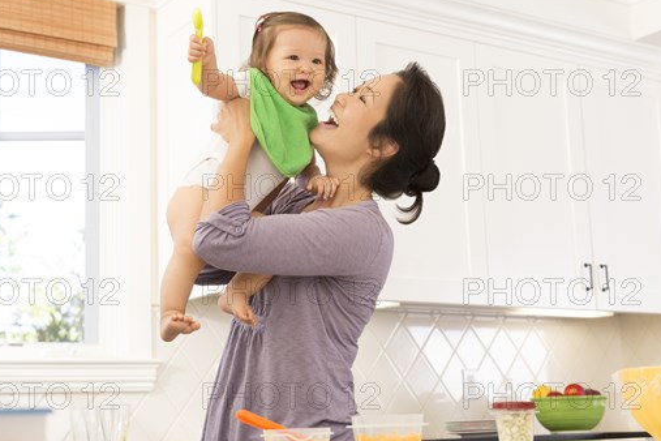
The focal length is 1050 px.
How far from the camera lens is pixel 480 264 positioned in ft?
12.0

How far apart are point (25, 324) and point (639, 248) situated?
7.71 feet

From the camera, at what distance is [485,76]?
3.82 metres

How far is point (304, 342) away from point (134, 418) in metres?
1.63

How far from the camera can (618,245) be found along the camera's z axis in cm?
408

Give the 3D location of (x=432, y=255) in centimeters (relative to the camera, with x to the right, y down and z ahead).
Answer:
(34, 12, 354)

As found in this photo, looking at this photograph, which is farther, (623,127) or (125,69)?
(623,127)

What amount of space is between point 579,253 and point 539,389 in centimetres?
54

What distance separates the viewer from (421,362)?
3.90 metres

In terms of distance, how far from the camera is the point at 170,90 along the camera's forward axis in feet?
11.3

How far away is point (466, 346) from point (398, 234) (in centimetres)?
79

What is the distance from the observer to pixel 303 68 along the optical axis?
1951 mm

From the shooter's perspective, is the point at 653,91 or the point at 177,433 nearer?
the point at 177,433

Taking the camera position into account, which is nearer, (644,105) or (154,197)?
(154,197)

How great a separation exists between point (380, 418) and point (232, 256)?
39cm

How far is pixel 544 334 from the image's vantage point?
4300 mm

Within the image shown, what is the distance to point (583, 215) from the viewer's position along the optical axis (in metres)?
3.98

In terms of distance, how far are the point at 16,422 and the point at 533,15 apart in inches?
132

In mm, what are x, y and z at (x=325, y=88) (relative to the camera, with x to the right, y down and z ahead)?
(-10, -263, 2083)

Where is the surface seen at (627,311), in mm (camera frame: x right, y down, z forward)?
(1139, 347, 4008)

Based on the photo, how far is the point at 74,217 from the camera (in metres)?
3.48
